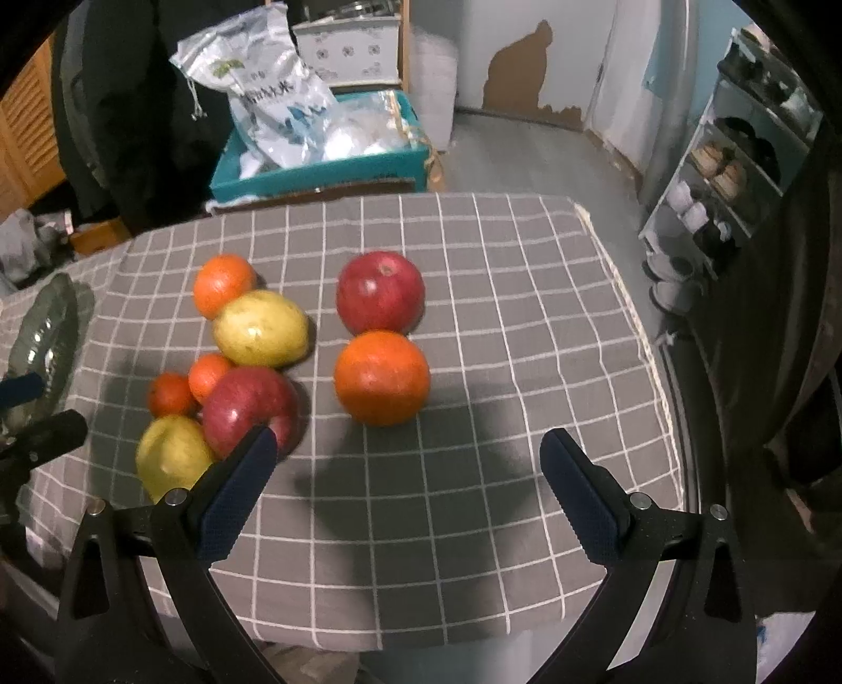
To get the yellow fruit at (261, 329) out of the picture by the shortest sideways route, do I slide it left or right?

left

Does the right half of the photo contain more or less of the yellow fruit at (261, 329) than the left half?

less

